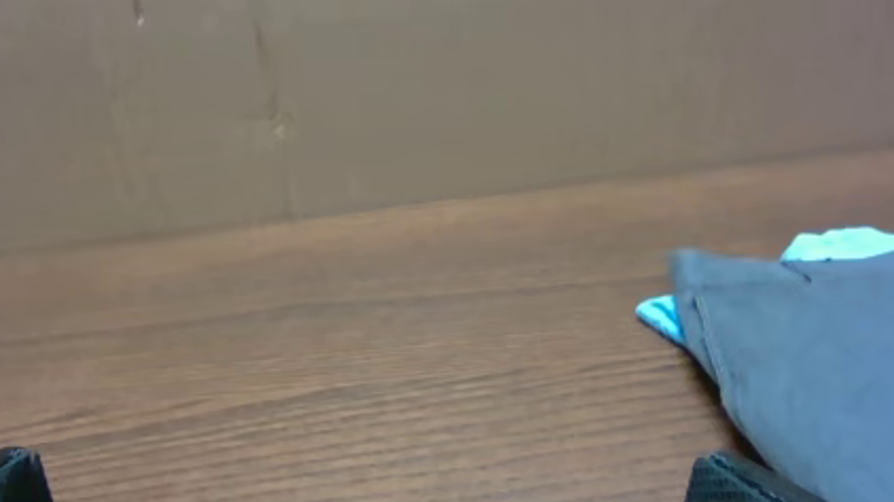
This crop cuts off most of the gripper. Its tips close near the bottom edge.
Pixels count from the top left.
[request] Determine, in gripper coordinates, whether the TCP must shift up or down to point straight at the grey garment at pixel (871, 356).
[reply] down
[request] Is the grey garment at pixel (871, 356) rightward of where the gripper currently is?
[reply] yes
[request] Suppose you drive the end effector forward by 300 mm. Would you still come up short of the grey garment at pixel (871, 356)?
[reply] no
